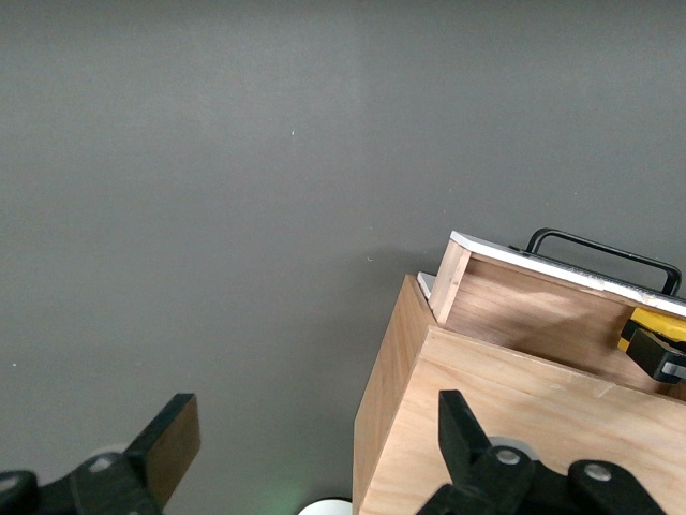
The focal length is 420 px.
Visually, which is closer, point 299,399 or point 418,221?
point 418,221

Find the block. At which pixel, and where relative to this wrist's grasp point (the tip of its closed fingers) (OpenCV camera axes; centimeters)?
[645, 325], offset (31.1, 0.2, 24.9)

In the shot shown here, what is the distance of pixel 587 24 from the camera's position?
1.678 feet

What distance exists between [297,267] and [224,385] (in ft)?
0.738

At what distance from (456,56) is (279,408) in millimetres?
563

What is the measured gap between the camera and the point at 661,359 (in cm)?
35.5

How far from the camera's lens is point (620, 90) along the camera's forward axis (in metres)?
0.529

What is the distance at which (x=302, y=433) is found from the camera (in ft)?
2.170

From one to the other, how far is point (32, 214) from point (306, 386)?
47.0 cm

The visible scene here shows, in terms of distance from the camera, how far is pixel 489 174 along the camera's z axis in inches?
22.00

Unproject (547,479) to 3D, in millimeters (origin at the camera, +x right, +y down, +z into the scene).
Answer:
(51, 55, 104)

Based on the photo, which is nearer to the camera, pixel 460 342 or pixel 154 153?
pixel 460 342

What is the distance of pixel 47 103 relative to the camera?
1.814ft

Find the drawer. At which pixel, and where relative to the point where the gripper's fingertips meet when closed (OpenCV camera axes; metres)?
(536, 305), offset (0.223, -0.014, 0.298)

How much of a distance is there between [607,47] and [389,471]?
0.570 metres

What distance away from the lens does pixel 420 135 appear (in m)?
0.549

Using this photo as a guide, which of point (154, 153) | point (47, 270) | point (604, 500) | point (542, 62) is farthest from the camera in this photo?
point (47, 270)

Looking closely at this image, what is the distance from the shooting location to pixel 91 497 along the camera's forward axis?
94 millimetres

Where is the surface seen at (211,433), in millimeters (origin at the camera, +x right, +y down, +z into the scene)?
(-217, 277, 666)
